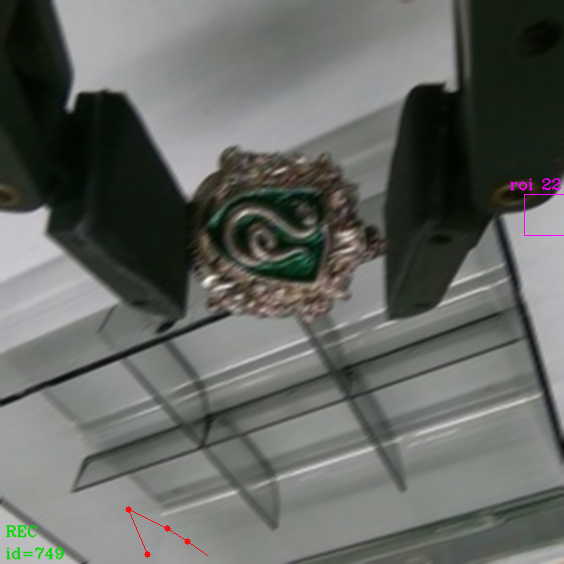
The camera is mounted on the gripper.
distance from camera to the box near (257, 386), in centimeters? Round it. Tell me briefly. Depth: 20 centimeters.
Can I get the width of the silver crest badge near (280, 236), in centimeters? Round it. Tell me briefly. 4 centimeters wide.
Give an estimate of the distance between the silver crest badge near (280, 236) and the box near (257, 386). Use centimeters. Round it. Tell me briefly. Roughly 12 centimeters.
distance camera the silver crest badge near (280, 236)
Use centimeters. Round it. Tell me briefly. Maybe 9 centimeters.
